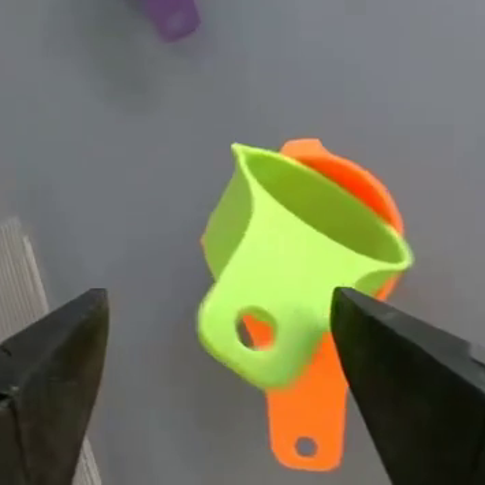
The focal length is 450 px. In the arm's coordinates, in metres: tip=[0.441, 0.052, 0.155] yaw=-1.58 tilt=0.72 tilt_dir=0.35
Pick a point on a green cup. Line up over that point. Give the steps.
Green cup: pixel (298, 243)
Going straight down, the gripper lands at: (237, 319)
Gap right in the image ≈ 0.016 m
Gap up in the image ≈ 0.021 m
Image right, in the arm's axes = (cos(yaw), sin(yaw)) = (cos(-1.58), sin(-1.58)) = (-0.009, -1.000)
Image up, in the arm's axes = (-sin(yaw), cos(yaw)) = (1.000, -0.009)
Move = gap right · image right + gap up · image up = 0.016 · (-0.009, -1.000) + 0.021 · (1.000, -0.009) = (0.021, -0.016) m
New position = tip + move = (0.441, 0.052) + (0.021, -0.016) = (0.462, 0.036) m
Distance to move = √(0.021² + (-0.016)²) = 0.026 m
Already lined up (within 0.02 m)? 0.026 ≥ 0.02, so no
